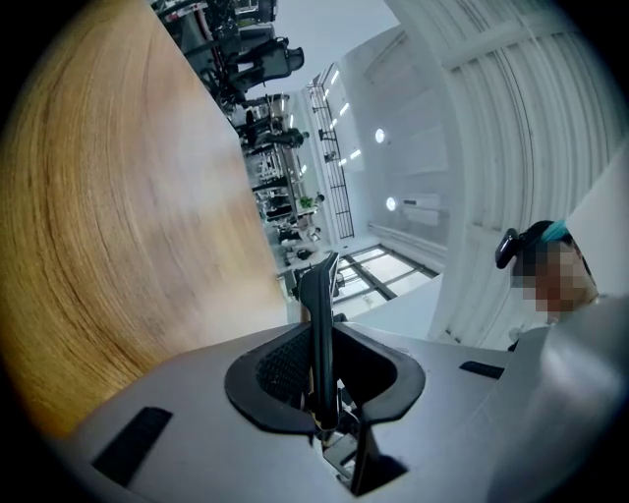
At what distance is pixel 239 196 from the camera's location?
20.42 inches

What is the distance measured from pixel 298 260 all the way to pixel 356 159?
546.0cm

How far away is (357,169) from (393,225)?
318.1 centimetres

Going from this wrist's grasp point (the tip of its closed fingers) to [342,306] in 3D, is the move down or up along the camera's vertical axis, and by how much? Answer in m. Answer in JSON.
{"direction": "down", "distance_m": 1.526}

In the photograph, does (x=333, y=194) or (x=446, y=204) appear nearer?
(x=446, y=204)

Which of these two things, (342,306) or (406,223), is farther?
(406,223)

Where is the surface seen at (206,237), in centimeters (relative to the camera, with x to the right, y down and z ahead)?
(-21.4, -2.4, 24.5)

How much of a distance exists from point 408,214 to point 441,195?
1614 millimetres

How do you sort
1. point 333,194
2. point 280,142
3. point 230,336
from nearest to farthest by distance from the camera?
point 230,336 → point 280,142 → point 333,194

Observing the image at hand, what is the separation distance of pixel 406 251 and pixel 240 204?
237.98 inches

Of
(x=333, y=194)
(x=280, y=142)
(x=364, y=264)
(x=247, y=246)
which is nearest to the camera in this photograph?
(x=247, y=246)

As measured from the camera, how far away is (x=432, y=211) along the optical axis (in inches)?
168.46

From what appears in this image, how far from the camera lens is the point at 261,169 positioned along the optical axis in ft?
15.812

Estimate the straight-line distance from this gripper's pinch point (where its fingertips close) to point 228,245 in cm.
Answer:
32.8

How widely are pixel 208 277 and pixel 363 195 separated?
25.127 feet

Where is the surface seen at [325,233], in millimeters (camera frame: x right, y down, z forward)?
(353, -777, 6982)

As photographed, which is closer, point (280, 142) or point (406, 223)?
point (280, 142)

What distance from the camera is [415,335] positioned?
2275mm

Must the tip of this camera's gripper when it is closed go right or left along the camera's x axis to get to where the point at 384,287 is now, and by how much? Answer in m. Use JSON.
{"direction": "right", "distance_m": 1.973}

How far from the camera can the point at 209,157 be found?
30.1 centimetres

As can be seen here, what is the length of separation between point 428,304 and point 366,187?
5.932 metres

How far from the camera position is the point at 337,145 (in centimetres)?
607.2

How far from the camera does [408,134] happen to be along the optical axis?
4.085 metres

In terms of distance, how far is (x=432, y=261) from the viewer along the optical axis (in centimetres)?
421.2

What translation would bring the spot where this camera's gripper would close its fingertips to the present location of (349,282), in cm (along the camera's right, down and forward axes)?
(101.9, 103.6, 467.9)

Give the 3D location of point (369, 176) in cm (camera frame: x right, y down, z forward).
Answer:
(244.3, -354.8, 653.7)

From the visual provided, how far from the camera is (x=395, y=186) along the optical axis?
558.7 cm
